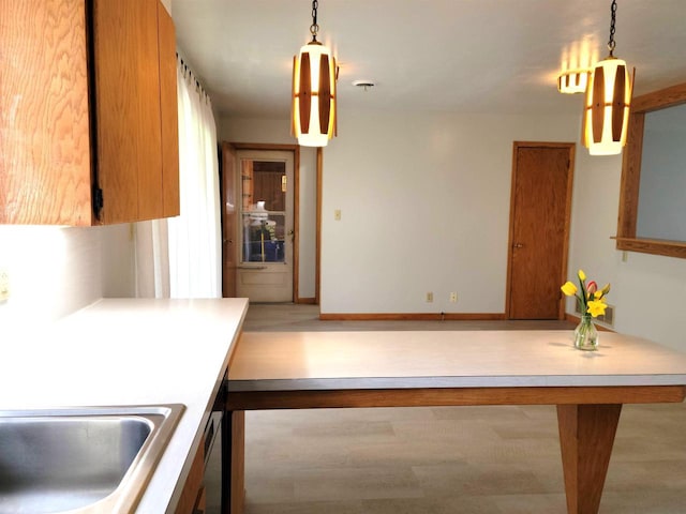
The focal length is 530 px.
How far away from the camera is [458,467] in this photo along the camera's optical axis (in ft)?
8.91

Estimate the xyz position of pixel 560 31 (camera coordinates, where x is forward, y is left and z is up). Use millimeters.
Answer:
(3119, -1285, 1336)

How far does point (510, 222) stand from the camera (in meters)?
6.08

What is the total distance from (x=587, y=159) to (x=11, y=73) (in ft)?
19.6

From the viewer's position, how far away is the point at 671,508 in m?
2.38

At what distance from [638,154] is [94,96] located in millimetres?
5122

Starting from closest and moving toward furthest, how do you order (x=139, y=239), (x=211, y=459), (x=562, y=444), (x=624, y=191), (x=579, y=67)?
(x=211, y=459) → (x=562, y=444) → (x=139, y=239) → (x=579, y=67) → (x=624, y=191)

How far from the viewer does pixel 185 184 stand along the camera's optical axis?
12.0 feet

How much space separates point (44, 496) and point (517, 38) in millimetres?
3310

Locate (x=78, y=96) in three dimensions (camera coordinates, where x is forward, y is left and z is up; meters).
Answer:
(1.19, 0.59, 0.36)

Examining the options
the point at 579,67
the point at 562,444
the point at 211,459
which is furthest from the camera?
the point at 579,67

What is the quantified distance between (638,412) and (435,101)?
3.29 metres

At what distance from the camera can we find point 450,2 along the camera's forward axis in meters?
2.70

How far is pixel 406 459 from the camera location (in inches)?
110

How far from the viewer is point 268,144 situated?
648 centimetres

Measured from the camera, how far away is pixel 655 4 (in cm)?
271

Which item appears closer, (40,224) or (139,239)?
(40,224)

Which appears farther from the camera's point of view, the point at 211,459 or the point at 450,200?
the point at 450,200

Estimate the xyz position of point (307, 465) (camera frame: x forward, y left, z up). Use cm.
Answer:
(271, 19, -107)

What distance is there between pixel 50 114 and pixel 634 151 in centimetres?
519

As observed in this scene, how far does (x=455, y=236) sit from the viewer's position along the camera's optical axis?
605cm

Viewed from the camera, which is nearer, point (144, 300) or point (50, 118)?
point (50, 118)

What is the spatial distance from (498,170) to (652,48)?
8.51 ft
